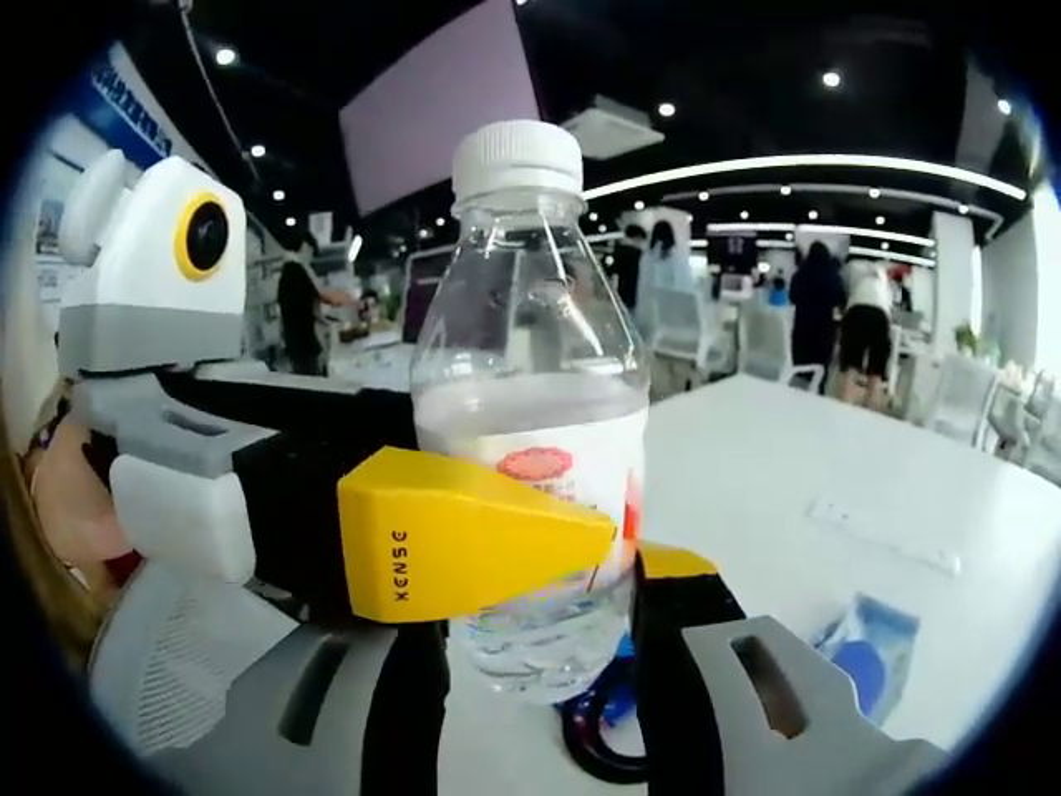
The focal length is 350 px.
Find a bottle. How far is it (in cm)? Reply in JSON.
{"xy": [528, 377], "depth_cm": 6.7}
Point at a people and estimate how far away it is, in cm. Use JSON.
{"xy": [816, 291], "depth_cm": 186.3}
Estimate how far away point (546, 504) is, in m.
0.063
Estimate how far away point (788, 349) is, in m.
1.889
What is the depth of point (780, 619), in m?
0.229
